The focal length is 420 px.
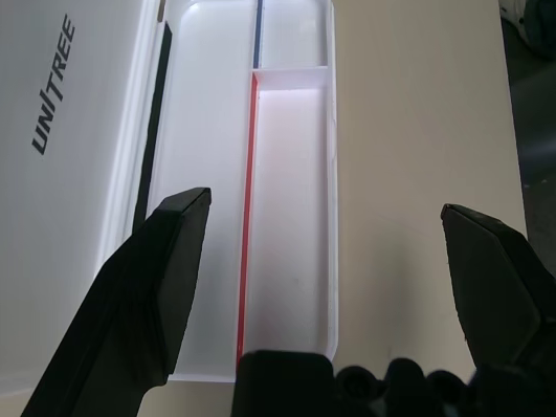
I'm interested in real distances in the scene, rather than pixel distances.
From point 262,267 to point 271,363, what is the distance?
0.385ft

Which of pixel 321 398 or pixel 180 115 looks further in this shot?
pixel 180 115

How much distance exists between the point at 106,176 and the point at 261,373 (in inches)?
5.94

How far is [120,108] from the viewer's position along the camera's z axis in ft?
0.666

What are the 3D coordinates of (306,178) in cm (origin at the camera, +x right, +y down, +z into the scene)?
(1.3, -1.4, 18.9)

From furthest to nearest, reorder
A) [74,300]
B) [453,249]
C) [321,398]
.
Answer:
1. [74,300]
2. [453,249]
3. [321,398]

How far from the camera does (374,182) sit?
18.5 cm

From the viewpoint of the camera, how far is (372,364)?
0.529ft

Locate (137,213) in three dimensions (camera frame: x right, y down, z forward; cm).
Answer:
(-6.2, 0.2, 18.8)

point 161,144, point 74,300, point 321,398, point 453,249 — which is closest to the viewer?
point 321,398

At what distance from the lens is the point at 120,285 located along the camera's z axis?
0.272ft

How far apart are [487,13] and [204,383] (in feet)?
0.719

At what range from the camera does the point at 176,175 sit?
0.197 m

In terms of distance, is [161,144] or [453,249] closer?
[453,249]

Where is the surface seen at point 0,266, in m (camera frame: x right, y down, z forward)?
(-0.081, 0.017, 0.124)

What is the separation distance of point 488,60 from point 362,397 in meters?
0.189

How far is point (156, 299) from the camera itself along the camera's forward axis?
0.082 metres

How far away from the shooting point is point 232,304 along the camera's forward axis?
17.6cm

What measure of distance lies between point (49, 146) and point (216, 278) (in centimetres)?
8.2

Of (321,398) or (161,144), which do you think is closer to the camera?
(321,398)

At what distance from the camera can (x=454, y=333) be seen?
0.522 ft

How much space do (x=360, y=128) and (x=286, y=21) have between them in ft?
0.242

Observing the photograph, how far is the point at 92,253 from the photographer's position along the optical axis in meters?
0.171
